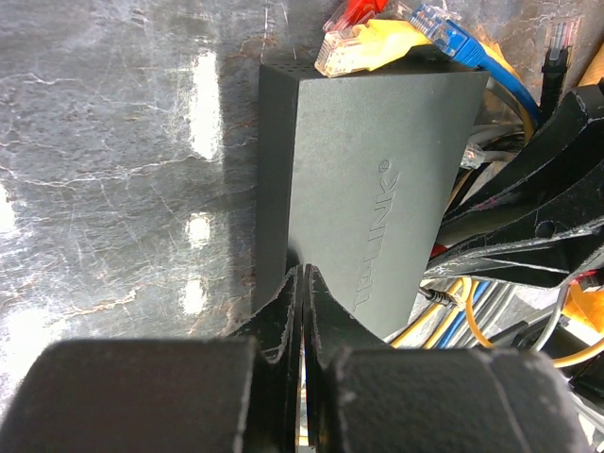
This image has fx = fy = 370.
How far is the surface at (591, 116) from me, looking through this camera?
(1) 15.6 centimetres
(2) 29.8 centimetres
Answer:
(1)
Which is further into the scene, the surface at (464, 288) or the surface at (66, 302)?
(1) the surface at (464, 288)
(2) the surface at (66, 302)
Answer:
(1)
Give me the range from the camera to the surface at (394, 300).
(1) 21.6 centimetres
(2) 40.5 centimetres
Answer:
(1)
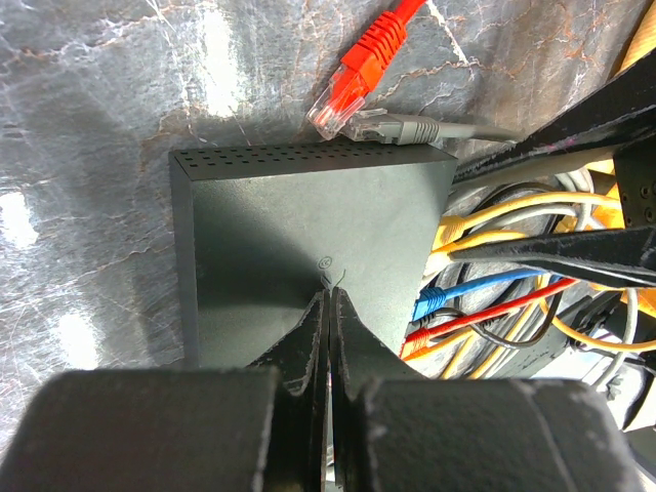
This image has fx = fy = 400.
How far is the surface at (526, 70) from me, looking through this camera?
(1) 19.2 centimetres
(2) 190.7 centimetres
(3) 88.8 centimetres
(4) 41.3 centimetres
Answer:
(1)
Which is further into the scene, the surface at (23, 142) or the surface at (517, 412)?
(1) the surface at (23, 142)
(2) the surface at (517, 412)
Answer:
(1)
Give me the range from the camera to the surface at (269, 332).
(1) 8.8 centimetres
(2) 14.3 centimetres
(3) 3.3 centimetres
(4) 5.4 centimetres
Answer:
(2)
